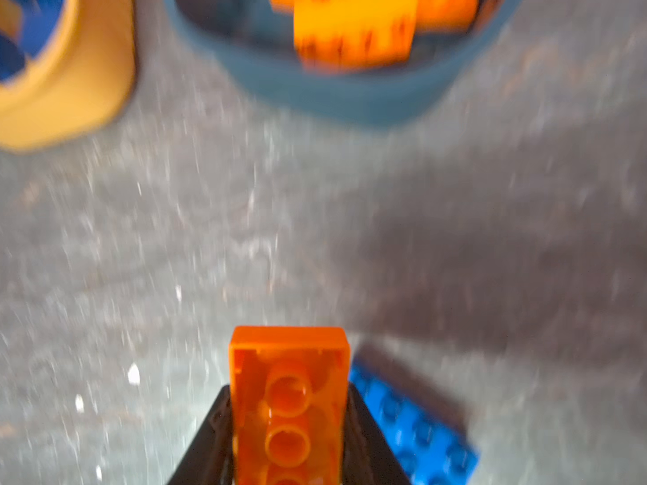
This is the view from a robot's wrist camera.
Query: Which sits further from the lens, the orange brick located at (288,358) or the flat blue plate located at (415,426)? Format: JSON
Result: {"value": "flat blue plate"}
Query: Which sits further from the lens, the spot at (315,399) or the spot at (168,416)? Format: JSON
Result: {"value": "spot at (168,416)"}
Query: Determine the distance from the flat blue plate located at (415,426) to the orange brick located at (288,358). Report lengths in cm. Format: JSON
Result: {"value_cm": 9.9}
